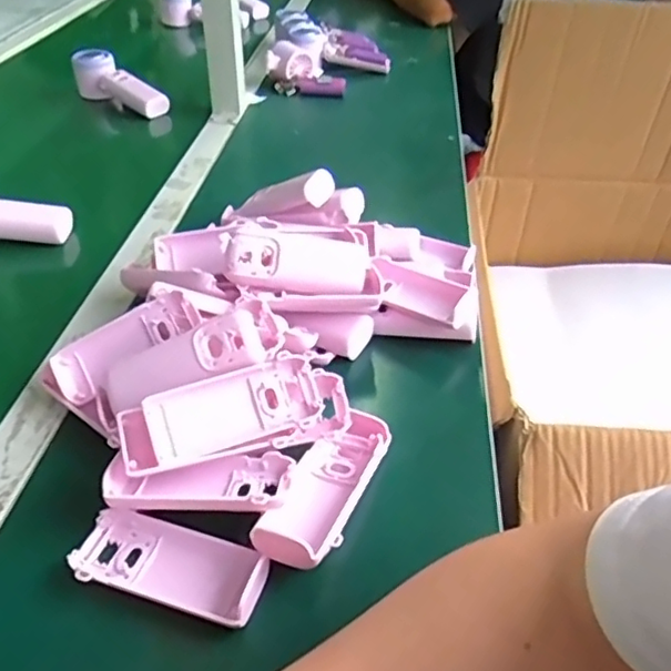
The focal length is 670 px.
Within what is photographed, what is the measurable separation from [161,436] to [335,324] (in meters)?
0.17

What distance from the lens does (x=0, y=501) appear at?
0.42 meters

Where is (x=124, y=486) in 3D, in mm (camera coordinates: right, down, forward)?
(-123, 88, 391)

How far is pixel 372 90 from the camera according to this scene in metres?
1.03

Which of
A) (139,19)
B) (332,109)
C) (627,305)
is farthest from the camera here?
(139,19)

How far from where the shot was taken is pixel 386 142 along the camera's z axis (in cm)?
99.6

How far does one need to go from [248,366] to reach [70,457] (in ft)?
0.43

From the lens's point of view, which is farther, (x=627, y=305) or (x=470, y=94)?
(x=470, y=94)

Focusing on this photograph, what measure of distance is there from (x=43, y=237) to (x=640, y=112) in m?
0.65

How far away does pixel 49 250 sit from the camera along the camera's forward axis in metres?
0.66

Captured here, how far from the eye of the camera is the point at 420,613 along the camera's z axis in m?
0.30

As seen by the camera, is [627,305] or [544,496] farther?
[627,305]

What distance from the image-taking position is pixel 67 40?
1.39 metres

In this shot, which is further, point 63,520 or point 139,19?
point 139,19

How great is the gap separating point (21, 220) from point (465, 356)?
0.43 metres

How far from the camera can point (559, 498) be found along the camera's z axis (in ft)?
1.55

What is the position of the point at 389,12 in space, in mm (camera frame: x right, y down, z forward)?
(123, -730, 1496)

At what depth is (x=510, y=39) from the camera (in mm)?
683

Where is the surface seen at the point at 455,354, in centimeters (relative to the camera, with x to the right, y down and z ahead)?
(9.7, 1.5, 53.8)

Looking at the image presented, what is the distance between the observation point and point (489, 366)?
1.700 ft

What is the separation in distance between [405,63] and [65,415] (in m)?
0.85

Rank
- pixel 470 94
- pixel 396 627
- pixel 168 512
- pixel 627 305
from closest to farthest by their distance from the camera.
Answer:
pixel 396 627 < pixel 168 512 < pixel 627 305 < pixel 470 94

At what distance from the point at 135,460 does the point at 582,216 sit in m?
0.69
